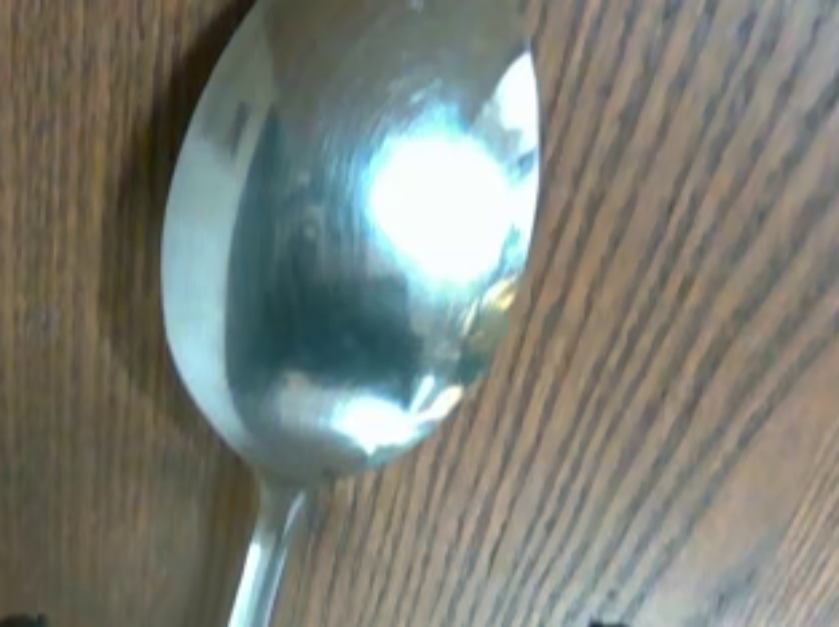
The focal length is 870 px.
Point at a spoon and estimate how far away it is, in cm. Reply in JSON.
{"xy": [357, 239], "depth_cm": 9.9}
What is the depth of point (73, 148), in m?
0.106
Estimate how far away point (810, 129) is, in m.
0.102
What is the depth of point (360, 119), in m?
0.095
